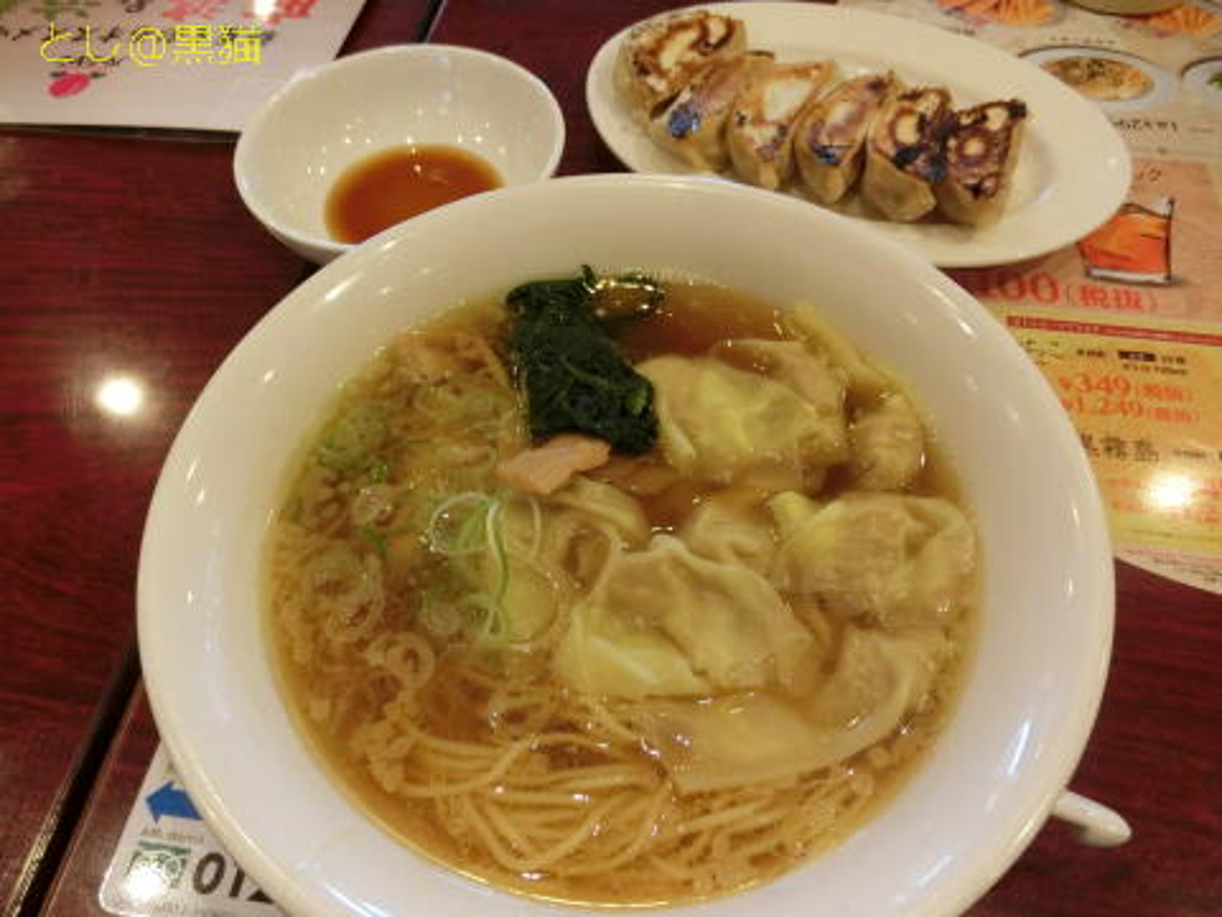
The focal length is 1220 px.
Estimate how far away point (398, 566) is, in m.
0.270
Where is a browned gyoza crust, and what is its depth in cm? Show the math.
Pixel: (838, 136)
Edge pixels: (810, 192), (871, 75)
Size in pixels = sqrt((871 - 810)^2 + (192 - 75)^2) = 132 px
Physical size: about 3.9 cm
Distance = focal length * physical size / size in pixels = 1220 * 3.9 / 132 = 36.0 cm
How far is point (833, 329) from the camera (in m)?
0.279
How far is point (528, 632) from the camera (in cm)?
26.3
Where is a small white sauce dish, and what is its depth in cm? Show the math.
Pixel: (388, 120)
Edge pixels: (235, 169), (548, 90)
Size in pixels = sqrt((548 - 235)^2 + (169 - 90)^2) = 323 px
Physical size: about 10.2 cm
Distance = focal length * physical size / size in pixels = 1220 * 10.2 / 323 = 38.5 cm
